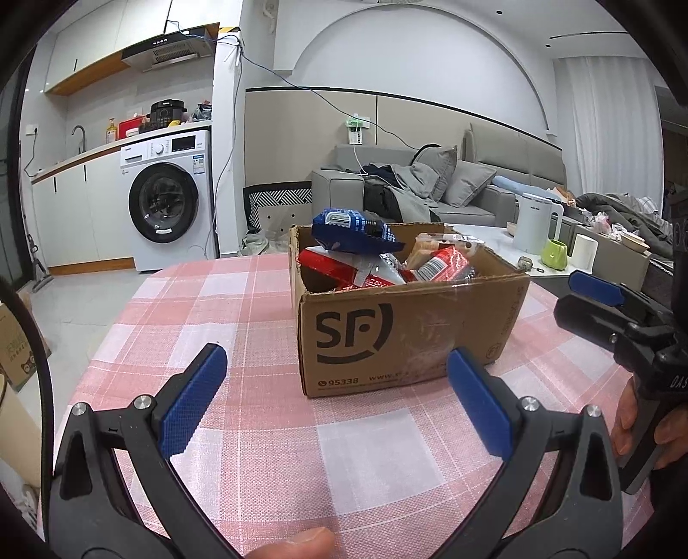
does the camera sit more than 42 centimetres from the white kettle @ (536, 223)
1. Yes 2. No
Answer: 1.
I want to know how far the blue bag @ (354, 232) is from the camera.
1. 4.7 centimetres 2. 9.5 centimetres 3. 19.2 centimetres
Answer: 3.
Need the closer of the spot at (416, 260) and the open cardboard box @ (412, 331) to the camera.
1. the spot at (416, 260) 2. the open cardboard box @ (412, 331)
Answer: 2.
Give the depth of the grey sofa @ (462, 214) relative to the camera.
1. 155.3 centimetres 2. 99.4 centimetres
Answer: 1.
